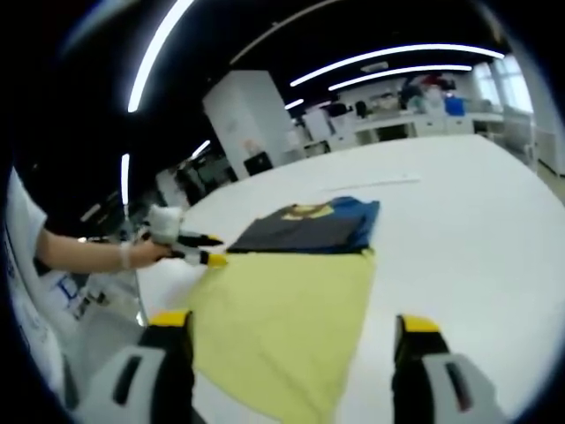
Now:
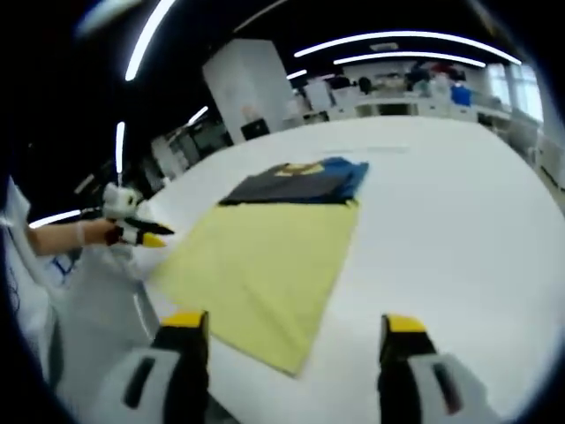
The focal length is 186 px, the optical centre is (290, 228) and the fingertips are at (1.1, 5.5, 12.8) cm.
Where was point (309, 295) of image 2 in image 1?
[331, 362]
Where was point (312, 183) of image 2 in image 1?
[324, 229]
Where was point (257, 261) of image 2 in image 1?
[273, 323]
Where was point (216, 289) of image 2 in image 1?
[230, 350]
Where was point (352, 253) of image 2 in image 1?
[372, 311]
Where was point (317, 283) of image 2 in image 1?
[338, 348]
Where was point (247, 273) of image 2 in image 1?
[263, 335]
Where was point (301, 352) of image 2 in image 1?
[326, 416]
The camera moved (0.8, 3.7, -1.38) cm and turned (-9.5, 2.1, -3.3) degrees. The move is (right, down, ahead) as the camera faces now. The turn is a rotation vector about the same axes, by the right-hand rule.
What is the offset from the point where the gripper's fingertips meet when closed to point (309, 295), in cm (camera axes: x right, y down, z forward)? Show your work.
Match in image 1: (331, 362)
Lens distortion: too large to triangulate
Estimated depth: about 17.8 cm
Right of the camera: about 1.9 cm
Down from the camera: about 6.8 cm
Offset = (right, down, depth) - fingertips = (1.9, 6.8, 17.8) - (1.1, 5.5, 12.8) = (0.8, 1.3, 5.0) cm
Would the fingertips close on that exact spot? no
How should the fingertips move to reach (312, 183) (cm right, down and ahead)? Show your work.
Match in image 1: (324, 229)
Lens distortion: too large to triangulate
Estimated depth: about 35.4 cm
Right of the camera: about 4.4 cm
Down from the camera: about -8.8 cm
Offset = (right, down, depth) - fingertips = (4.4, -8.8, 35.4) - (1.1, 5.5, 12.8) = (3.3, -14.3, 22.6) cm
Would the fingertips close on that exact spot? no
